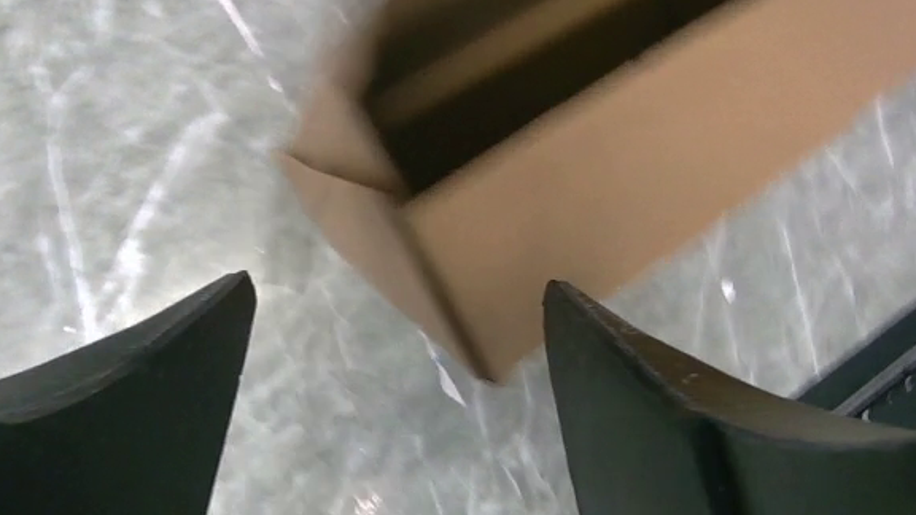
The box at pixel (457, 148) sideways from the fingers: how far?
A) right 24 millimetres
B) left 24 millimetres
A) right 24 millimetres
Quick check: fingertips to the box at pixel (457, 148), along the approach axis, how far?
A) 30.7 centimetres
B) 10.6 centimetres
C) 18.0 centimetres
C) 18.0 centimetres
